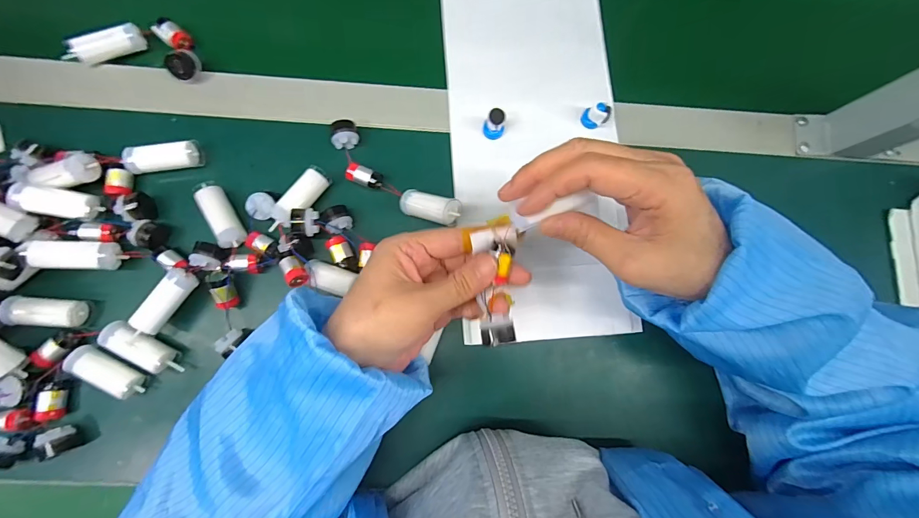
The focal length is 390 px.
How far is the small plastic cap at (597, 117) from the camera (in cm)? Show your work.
Endpoints: (580, 122), (612, 108)
True span ~ 3.1 cm
Span in the image = sqrt((612 - 580)**2 + (122 - 108)**2) = 35 px
Depth = focal length * true span / span in the image = 390 * 3.1 / 35 = 34.5 cm
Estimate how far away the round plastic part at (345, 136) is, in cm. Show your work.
Endpoints: (345, 119), (345, 150)
True span ~ 2.6 cm
Span in the image = 150 - 119 = 31 px
Depth = focal length * true span / span in the image = 390 * 2.6 / 31 = 32.7 cm
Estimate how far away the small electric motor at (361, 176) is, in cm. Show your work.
Endpoints: (346, 168), (382, 182)
True span ~ 3.3 cm
Span in the image = sqrt((382 - 346)**2 + (182 - 168)**2) = 39 px
Depth = focal length * true span / span in the image = 390 * 3.3 / 39 = 33.0 cm
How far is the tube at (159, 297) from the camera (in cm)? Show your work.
Endpoints: (187, 271), (137, 331)
True span ~ 5.8 cm
Span in the image = sqrt((187 - 137)**2 + (331 - 271)**2) = 78 px
Depth = focal length * true span / span in the image = 390 * 5.8 / 78 = 29.0 cm
